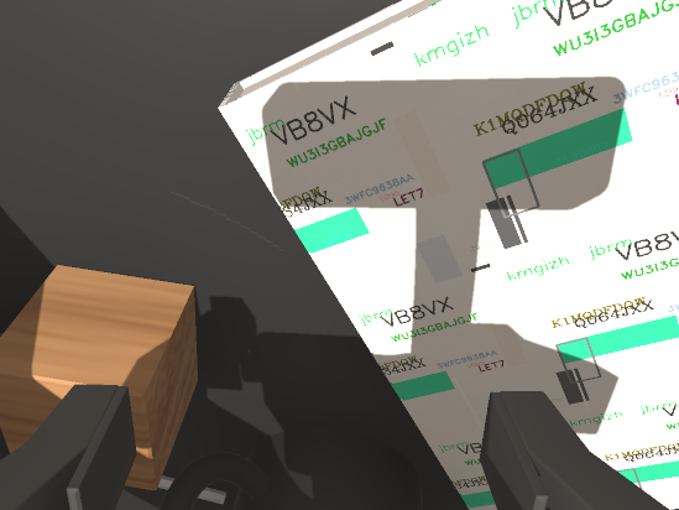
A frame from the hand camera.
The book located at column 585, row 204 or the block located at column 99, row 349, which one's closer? the book
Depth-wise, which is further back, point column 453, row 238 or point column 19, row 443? point column 19, row 443
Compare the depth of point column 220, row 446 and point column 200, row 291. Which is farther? point column 220, row 446
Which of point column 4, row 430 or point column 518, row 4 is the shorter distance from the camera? point column 518, row 4
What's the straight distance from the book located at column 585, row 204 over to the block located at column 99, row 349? 13.6 cm
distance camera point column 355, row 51 12.6 cm
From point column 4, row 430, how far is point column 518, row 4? 18.0 cm
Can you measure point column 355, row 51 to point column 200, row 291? 10.2 cm
